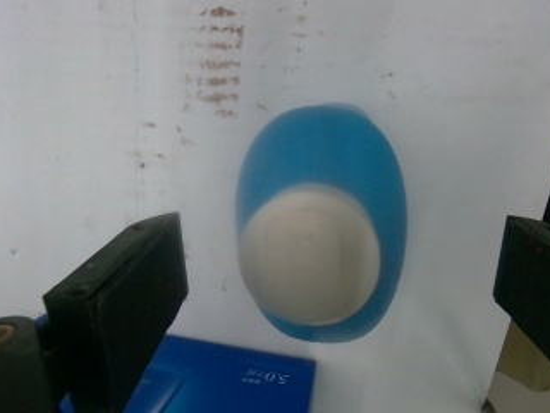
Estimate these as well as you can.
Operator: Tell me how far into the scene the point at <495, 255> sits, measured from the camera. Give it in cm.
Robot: 25.9 cm
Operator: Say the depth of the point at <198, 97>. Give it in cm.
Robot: 28.0 cm
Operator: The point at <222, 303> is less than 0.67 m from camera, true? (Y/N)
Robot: Y
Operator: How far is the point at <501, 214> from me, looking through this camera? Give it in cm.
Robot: 25.1 cm
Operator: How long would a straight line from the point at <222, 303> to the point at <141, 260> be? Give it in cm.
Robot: 24.2 cm
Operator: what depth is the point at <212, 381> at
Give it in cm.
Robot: 27.5 cm
